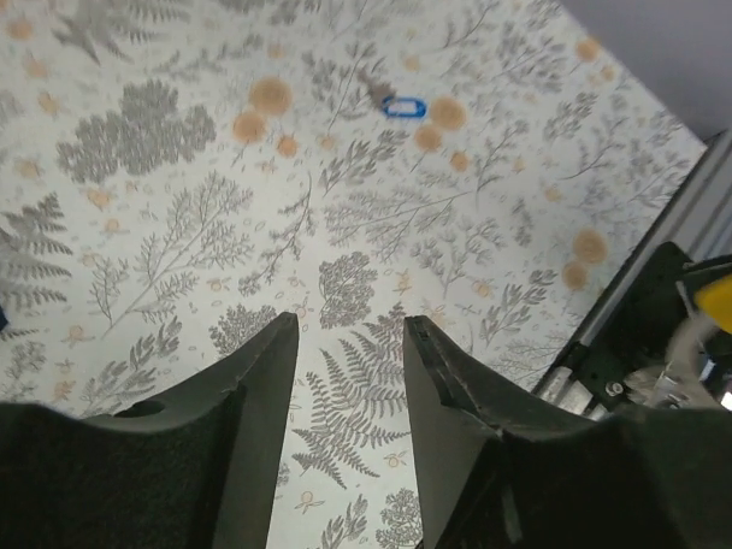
After a left-right flip of the picture, where would the yellow-tagged key at (719, 299) sit relative to the blue-tagged key at (395, 106): right or left?
a) left b) right

a

If the blue-tagged key at (395, 106) were nudged slightly to the right from the camera's view, would the blue-tagged key at (395, 106) and the yellow-tagged key at (719, 299) end up closer together or further apart?
a) closer together b) further apart

a

